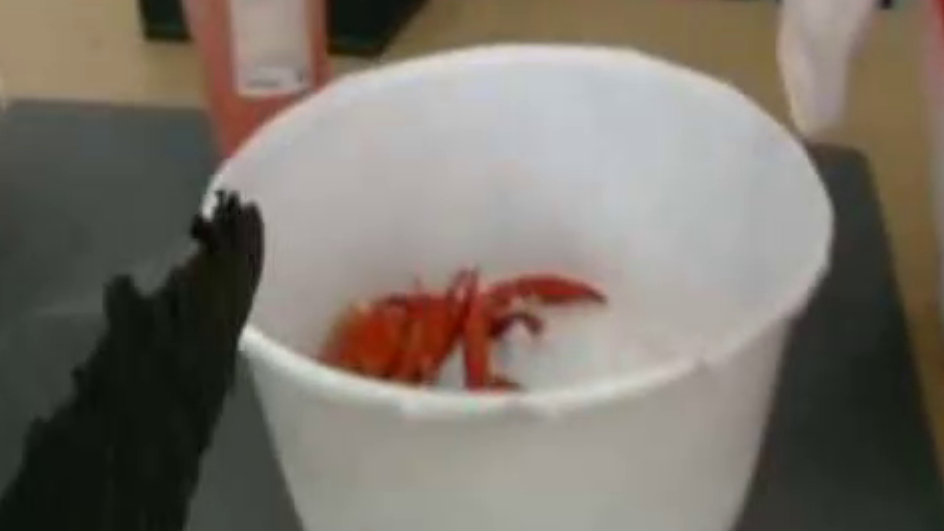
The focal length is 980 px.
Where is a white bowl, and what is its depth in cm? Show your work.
Location: (534, 515)
Edge pixels: (259, 390), (810, 294)
Apparent size = √((810 − 259)² + (390 − 294)²) = 559 px
Actual size ≈ 17.7 cm
Depth = focal length × actual size ÷ apparent size = 980 × 17.7 ÷ 559 = 31.0 cm
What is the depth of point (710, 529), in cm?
34.4
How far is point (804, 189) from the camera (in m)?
0.38
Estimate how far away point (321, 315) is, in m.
0.43
